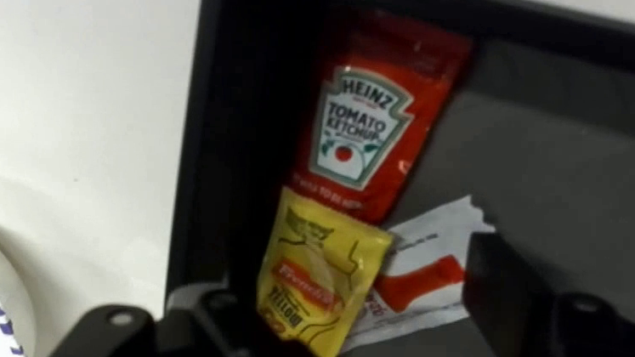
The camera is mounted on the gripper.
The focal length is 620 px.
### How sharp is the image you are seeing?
Slightly blurry

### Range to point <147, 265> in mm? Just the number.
243

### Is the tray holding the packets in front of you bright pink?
No, it's black or dark grey.

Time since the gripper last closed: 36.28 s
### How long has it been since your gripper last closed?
36.28 s

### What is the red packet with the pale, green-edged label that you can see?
It is a Heinz tomato ketchup sachet.

